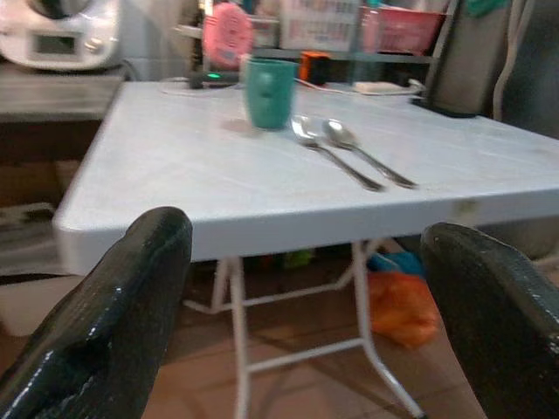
In terms of distance to the camera, between the spot at (320,384) and the spot at (72,202) the larger belongs to the spot at (320,384).
In terms of distance to the camera, between the spot at (339,35) and the spot at (124,306) the larger belongs to the spot at (339,35).
In terms of distance to the camera, between the spot at (134,333) and the spot at (122,70) the larger belongs to the spot at (122,70).
The camera is separated from the spot at (359,81) by 100.0 centimetres.
The spot at (124,306) lies at a distance from the spot at (339,35) of about 107.9 centimetres.
